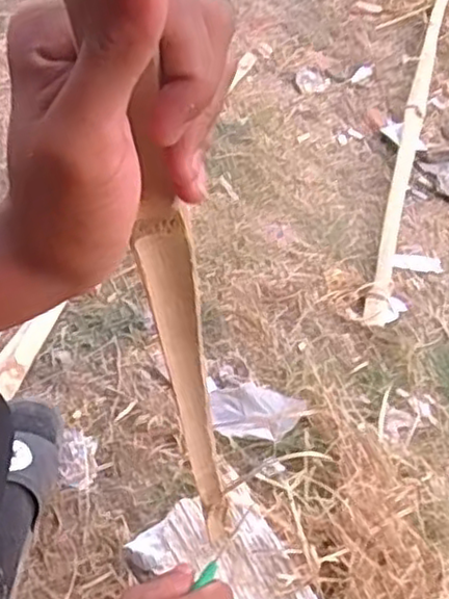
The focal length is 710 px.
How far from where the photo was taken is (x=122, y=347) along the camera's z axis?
85.5 centimetres

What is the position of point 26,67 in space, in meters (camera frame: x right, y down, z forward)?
(-0.056, -0.065, 0.197)

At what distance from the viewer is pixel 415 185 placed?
3.593 feet

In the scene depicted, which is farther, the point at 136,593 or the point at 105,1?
the point at 136,593

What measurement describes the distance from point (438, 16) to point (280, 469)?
922 mm

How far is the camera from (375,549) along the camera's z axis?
692mm

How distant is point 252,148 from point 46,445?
1.821 feet

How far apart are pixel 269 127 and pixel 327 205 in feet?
0.540

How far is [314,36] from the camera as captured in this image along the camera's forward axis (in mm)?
1242

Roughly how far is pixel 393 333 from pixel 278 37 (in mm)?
588

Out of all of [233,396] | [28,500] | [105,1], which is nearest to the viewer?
[105,1]

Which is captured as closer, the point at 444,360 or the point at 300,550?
the point at 300,550

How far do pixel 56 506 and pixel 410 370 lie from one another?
0.449 m

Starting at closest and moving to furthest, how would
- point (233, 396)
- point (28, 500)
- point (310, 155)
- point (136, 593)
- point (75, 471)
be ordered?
point (136, 593), point (28, 500), point (75, 471), point (233, 396), point (310, 155)

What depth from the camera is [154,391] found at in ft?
2.704

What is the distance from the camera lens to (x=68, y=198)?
0.198 metres

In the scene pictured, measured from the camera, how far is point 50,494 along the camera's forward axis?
2.376 ft

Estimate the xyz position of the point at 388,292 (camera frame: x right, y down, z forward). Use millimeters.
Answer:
(210, -8, 948)

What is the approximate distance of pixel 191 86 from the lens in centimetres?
20.0

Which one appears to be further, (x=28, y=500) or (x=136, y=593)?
(x=28, y=500)

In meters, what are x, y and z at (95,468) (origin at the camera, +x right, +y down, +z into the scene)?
(-0.140, 0.183, 0.759)

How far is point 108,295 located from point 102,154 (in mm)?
705

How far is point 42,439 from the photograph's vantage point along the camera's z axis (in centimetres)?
72.5
